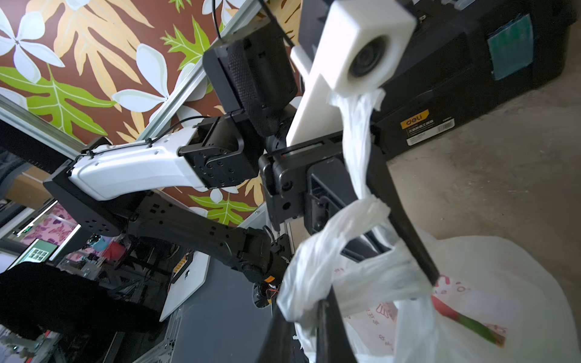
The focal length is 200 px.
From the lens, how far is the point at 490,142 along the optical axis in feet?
1.16

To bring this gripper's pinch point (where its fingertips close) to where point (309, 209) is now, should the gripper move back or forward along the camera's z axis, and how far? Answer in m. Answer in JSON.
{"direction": "forward", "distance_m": 0.053}

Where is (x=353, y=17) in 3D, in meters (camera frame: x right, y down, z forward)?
(0.024, -0.056, 0.075)

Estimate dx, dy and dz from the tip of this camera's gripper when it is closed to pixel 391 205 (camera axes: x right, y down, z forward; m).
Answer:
(0.057, -0.038, 0.019)

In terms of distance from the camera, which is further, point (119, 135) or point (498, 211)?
point (119, 135)

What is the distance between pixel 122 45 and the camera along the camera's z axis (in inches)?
17.92

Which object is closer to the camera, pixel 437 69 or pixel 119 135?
pixel 437 69

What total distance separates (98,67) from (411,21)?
2.135ft

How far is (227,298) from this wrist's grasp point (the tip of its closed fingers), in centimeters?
59.8

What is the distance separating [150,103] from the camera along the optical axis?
1.729ft

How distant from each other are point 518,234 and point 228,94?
394 mm

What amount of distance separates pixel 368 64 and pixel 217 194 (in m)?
0.69

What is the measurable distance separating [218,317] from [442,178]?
2.101 feet

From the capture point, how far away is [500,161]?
328 mm

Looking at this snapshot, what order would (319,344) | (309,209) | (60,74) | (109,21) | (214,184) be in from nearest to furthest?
(319,344) → (309,209) → (214,184) → (109,21) → (60,74)

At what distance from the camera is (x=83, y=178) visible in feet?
0.85

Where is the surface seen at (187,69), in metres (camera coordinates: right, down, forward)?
(-0.249, -0.255, 0.499)

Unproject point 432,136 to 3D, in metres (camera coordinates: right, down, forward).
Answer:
(0.297, -0.086, 0.422)

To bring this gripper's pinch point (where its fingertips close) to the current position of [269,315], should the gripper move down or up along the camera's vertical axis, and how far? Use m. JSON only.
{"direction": "down", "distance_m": 0.237}

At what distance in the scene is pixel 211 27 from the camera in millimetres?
464

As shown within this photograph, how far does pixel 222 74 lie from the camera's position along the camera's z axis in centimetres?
17.1

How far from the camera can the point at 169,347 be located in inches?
25.73

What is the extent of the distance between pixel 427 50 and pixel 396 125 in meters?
0.12

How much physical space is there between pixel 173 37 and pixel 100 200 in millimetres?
372

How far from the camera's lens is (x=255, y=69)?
162 mm

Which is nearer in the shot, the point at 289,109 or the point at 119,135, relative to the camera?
the point at 289,109

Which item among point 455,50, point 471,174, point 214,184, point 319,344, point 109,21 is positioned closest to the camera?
point 319,344
